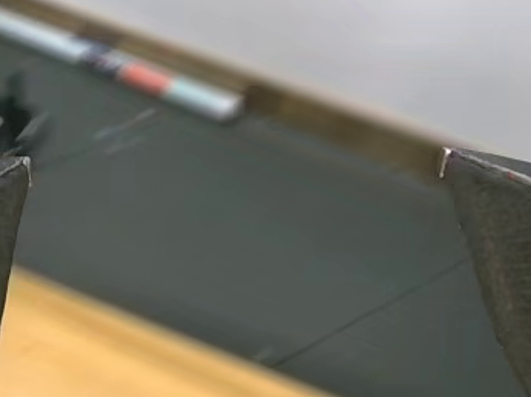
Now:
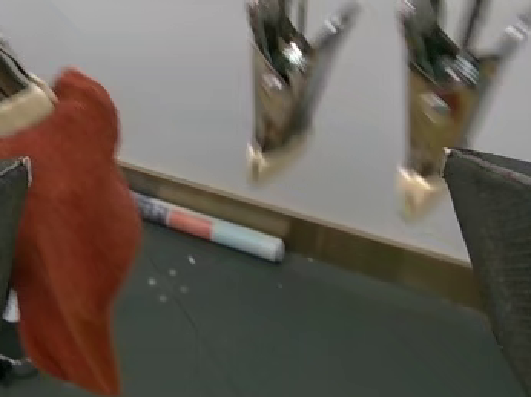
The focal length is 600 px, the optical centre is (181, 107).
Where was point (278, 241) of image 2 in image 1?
[238, 99]
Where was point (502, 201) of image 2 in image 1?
on the gripper
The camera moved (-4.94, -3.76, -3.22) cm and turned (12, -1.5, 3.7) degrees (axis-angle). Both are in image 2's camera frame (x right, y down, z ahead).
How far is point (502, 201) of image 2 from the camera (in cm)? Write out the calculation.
Match in image 1: it moves with the camera, so can't triangulate
Estimated depth: about 8.6 cm
